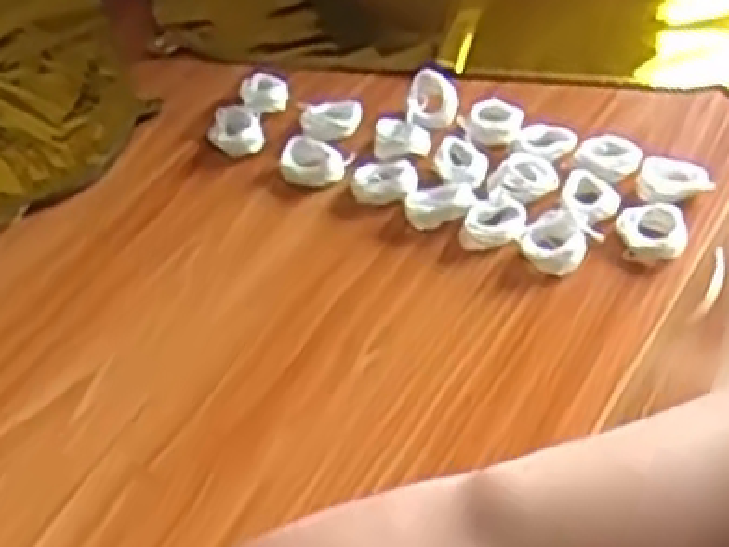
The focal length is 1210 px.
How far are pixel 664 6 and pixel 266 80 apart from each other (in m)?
0.246

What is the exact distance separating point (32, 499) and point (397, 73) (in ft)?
0.988

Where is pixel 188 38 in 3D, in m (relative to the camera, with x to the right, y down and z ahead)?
(-0.100, -0.134, 0.687)

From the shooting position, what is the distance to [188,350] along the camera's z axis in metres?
0.523

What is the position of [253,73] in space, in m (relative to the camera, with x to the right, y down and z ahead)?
(-0.060, -0.108, 0.650)

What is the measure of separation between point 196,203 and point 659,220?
0.220 meters

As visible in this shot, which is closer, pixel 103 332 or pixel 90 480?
pixel 90 480

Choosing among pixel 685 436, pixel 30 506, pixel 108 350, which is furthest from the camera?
pixel 108 350

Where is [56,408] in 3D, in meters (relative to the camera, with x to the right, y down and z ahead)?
(-0.127, 0.055, 0.498)

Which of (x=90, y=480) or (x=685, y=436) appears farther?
(x=90, y=480)

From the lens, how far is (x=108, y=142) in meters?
0.622

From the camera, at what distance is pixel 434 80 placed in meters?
0.631

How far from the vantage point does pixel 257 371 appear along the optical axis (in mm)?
513

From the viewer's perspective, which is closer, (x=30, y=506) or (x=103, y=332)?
(x=30, y=506)

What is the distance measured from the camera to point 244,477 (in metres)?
0.480

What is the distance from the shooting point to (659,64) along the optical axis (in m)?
0.677

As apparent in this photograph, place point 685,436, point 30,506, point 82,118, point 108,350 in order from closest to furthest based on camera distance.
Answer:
point 685,436
point 30,506
point 108,350
point 82,118

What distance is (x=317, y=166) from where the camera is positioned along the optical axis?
590mm

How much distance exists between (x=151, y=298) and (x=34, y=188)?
0.330ft

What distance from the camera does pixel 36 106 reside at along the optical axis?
65.0cm

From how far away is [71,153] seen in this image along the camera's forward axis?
61.4 centimetres

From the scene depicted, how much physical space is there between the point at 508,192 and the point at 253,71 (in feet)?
0.539

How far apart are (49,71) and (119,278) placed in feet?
0.575
